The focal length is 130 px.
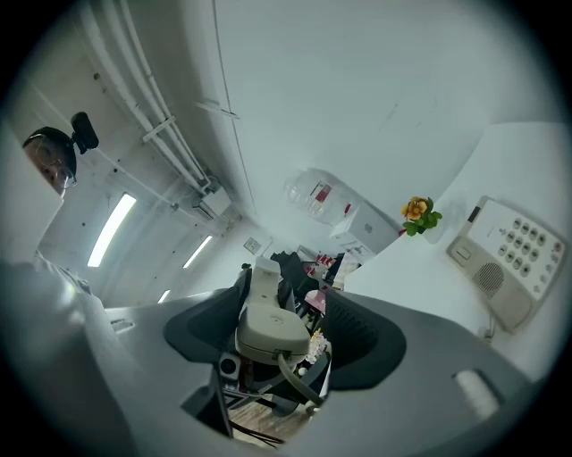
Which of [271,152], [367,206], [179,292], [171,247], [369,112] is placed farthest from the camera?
[179,292]

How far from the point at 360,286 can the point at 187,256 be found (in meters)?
4.947

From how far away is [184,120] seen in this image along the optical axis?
5.157 ft

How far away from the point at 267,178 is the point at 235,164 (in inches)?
25.94

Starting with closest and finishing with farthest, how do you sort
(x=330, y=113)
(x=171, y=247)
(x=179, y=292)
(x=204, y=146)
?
(x=330, y=113) → (x=204, y=146) → (x=171, y=247) → (x=179, y=292)

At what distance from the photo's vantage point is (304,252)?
331.5 centimetres

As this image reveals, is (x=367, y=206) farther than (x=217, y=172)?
No

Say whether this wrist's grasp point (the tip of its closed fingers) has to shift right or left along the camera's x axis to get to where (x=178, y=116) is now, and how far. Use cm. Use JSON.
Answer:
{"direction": "left", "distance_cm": 167.2}

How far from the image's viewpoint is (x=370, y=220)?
0.828 m

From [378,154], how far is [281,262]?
6.332 ft

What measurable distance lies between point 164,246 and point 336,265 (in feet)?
13.134

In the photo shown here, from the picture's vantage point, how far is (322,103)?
52.6 cm

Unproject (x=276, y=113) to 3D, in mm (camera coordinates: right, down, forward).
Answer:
(-37, -718, 735)

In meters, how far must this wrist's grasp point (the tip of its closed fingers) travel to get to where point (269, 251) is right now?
5.187

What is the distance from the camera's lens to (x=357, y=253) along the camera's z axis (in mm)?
928

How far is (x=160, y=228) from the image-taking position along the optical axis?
2484mm

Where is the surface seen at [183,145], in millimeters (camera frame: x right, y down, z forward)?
(-1215, -975, 1305)

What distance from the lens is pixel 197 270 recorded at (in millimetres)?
4626

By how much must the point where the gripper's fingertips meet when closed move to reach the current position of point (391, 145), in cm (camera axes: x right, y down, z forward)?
(51.3, -41.9, 36.3)

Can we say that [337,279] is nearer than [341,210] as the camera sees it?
No

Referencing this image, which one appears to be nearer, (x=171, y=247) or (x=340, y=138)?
(x=340, y=138)

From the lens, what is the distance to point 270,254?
16.885 feet

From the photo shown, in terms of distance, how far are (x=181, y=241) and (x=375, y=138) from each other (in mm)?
4634

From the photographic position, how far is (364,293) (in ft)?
1.352

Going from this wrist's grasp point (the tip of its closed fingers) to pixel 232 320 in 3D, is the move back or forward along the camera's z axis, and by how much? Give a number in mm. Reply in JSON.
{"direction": "back", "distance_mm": 33}

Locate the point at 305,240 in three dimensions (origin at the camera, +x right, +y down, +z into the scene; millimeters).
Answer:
(456, 331, 2657)

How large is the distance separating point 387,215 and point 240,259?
496.3cm
